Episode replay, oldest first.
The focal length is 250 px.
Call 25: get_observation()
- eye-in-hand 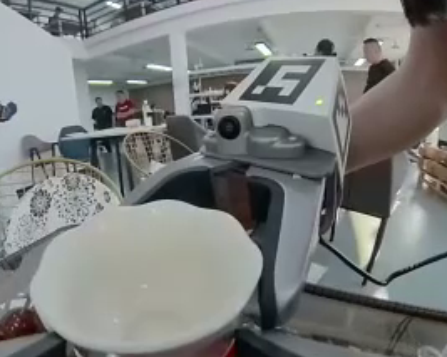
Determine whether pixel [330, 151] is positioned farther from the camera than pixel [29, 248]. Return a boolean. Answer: False
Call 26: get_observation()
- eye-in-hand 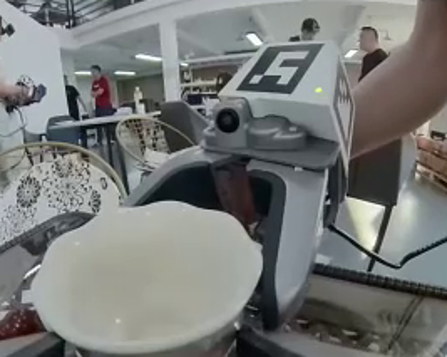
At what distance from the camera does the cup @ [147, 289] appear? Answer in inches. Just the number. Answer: 3.9
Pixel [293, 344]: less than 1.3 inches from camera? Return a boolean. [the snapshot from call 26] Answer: False
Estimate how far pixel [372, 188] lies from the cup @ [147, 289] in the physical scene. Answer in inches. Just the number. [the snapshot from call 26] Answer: 49.2
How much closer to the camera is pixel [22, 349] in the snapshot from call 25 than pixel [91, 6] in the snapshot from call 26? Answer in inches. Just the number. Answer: 175.4
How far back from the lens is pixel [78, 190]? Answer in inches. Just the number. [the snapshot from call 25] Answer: 27.9
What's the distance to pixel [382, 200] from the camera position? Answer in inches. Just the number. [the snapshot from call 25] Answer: 44.0
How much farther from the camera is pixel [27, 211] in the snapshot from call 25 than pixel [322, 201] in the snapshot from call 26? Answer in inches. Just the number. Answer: 19.7
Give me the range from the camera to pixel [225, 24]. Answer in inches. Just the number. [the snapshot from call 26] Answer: 183.8
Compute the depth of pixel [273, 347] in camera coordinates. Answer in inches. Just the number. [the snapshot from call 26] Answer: 2.7
